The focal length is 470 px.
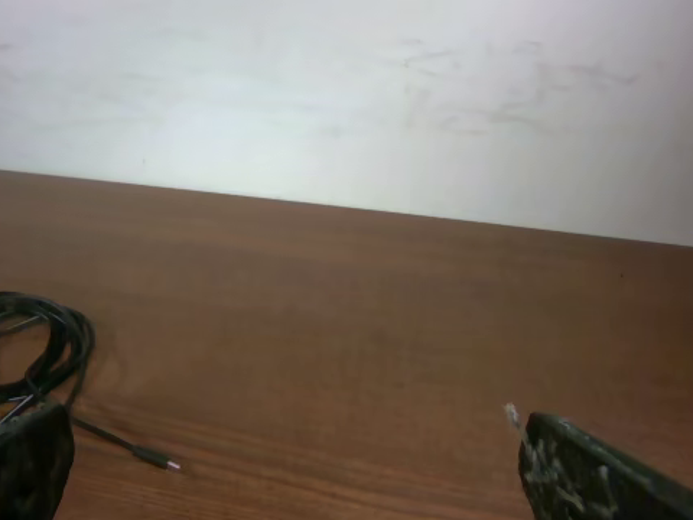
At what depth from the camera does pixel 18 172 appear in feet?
2.133

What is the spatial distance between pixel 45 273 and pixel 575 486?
1.572 feet

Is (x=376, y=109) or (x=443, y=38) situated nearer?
(x=443, y=38)

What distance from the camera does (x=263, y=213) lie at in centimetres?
59.5

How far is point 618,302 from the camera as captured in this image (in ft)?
1.586

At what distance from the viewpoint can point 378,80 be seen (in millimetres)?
561

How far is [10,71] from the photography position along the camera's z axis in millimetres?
586

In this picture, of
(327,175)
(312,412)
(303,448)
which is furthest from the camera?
(327,175)

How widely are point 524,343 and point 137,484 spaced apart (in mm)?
315

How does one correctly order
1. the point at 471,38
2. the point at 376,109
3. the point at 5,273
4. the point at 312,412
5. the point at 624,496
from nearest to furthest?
1. the point at 624,496
2. the point at 312,412
3. the point at 5,273
4. the point at 471,38
5. the point at 376,109

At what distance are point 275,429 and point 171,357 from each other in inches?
4.15

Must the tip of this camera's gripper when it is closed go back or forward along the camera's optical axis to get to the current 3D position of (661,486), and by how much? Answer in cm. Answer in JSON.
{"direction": "back", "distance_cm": 2.7}

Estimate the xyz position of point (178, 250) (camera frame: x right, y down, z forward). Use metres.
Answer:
(-0.182, -0.010, 0.492)

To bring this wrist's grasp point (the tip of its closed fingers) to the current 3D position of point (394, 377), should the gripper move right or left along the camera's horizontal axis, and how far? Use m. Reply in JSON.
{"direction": "right", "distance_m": 0.045}

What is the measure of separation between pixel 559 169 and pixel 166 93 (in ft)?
1.645

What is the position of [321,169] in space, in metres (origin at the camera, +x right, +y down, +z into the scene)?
(-0.035, -0.119, 0.619)

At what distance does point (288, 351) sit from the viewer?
1.210 feet

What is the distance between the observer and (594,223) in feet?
2.040

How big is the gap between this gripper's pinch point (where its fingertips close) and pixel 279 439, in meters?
0.218

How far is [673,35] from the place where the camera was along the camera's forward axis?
0.516 meters

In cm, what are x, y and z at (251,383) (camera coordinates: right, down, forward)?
(-6.9, 8.9, 33.4)

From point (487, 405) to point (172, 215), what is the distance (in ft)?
1.374

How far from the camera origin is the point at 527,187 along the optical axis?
60.8 cm

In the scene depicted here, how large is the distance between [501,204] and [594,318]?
0.694ft

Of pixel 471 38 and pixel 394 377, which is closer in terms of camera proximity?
pixel 394 377

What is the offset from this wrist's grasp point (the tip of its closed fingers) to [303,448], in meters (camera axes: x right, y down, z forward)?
(-0.017, 0.083, 0.197)

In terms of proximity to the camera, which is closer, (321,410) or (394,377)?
(321,410)
